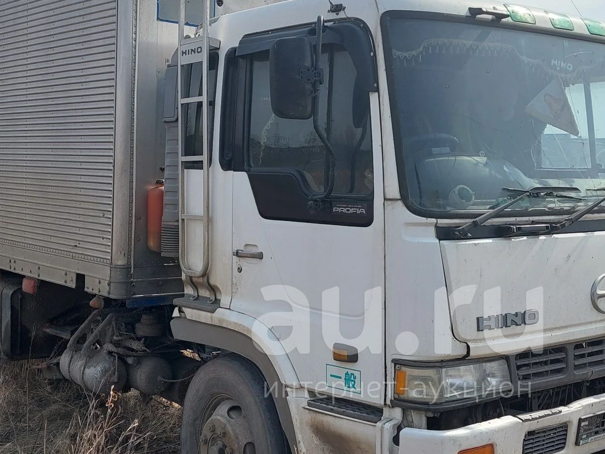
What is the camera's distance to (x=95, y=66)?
186 inches

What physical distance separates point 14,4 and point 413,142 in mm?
3579

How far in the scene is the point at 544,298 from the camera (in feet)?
11.2

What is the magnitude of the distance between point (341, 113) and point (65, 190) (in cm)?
223

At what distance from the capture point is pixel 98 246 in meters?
4.68

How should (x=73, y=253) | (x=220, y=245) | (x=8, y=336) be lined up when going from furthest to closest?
1. (x=8, y=336)
2. (x=73, y=253)
3. (x=220, y=245)

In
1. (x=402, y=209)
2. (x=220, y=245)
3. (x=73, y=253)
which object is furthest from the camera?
(x=73, y=253)

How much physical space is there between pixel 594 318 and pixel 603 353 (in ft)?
0.67

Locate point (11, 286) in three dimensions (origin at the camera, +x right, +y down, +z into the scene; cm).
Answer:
(-214, 44, 617)

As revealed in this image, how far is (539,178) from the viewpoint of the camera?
11.5 feet

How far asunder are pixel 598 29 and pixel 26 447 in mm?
4253

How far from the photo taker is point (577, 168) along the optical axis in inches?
146

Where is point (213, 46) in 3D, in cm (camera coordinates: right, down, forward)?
(-45, -90, 419)

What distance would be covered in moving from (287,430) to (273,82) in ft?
5.04

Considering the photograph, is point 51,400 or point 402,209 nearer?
point 402,209

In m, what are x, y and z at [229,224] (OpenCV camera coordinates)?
(-0.36, -0.01, 4.10)

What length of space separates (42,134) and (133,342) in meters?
1.46

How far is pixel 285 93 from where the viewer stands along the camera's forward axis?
3.38 m

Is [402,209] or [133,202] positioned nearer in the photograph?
[402,209]

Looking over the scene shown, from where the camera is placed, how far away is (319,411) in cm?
353

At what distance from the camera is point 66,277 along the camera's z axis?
5.05 meters

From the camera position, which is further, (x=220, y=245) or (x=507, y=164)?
(x=220, y=245)

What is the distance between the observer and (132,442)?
4657mm
